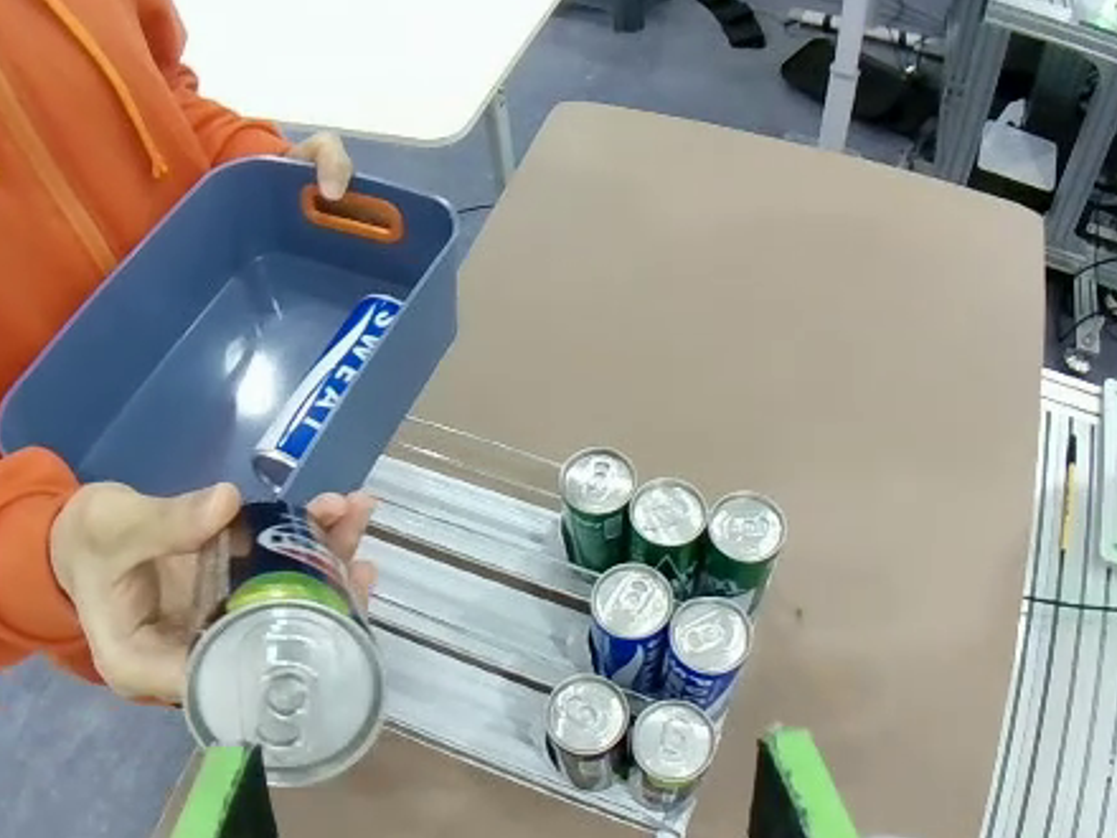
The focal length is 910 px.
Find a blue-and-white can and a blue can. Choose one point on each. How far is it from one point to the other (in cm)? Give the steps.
Blue-and-white can: at (709, 633), depth ≈ 54.8 cm
Blue can: at (630, 603), depth ≈ 56.3 cm
Difference in the image plane ≈ 5.1 cm
Depth difference = 56.3 - 54.8 = 1.5 cm
Total distance = √(difference in the image plane² + depth difference²) = √(5.1² + 1.5²) = 5.3 cm
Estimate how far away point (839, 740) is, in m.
0.641
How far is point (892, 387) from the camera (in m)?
0.800
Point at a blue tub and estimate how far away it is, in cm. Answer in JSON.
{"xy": [158, 392], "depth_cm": 58.6}
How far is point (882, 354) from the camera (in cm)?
82.1
